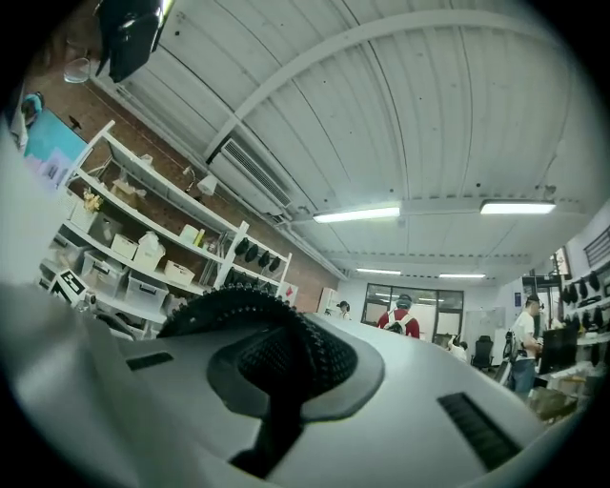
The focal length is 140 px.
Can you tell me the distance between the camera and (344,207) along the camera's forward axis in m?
2.41

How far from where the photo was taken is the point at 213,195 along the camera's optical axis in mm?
2087

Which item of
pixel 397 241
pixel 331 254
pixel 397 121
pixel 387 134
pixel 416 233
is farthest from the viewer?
pixel 331 254

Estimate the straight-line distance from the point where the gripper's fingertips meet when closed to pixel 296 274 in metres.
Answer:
3.76

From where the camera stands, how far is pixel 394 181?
1.62m

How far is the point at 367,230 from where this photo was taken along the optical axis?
285.1cm

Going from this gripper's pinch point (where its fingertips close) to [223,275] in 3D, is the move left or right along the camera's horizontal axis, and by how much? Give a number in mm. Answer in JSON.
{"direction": "left", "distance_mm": 966}

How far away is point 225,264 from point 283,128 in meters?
1.75

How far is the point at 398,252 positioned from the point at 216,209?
4057 millimetres

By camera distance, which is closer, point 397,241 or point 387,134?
point 387,134

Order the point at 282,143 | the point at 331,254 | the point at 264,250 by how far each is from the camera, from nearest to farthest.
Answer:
the point at 282,143
the point at 264,250
the point at 331,254

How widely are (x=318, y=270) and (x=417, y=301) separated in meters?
3.52

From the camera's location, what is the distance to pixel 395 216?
7.237 ft

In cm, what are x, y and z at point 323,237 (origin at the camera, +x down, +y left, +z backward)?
(-11.4, -52.1, -380.0)

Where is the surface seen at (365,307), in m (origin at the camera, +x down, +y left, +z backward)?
(2.439, -2.298, -4.895)

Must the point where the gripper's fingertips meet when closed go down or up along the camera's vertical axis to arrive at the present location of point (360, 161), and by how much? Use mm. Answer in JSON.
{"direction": "up", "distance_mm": 1023}

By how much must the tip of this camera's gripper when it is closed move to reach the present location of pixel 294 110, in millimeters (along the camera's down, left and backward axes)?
(-1412, 94, -1074)

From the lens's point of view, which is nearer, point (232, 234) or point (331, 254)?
point (232, 234)

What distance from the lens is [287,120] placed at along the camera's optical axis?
1307 mm

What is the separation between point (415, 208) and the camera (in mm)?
1676

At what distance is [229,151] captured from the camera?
1.54 m

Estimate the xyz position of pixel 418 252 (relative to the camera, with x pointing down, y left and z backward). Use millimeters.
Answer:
(240, -2755, -2931)

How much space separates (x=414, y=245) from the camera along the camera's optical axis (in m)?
2.76

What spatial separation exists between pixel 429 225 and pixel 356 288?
3916mm

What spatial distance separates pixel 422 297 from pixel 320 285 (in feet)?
11.45

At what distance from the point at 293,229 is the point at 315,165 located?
6.450ft

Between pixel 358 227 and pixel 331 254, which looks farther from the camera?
pixel 331 254
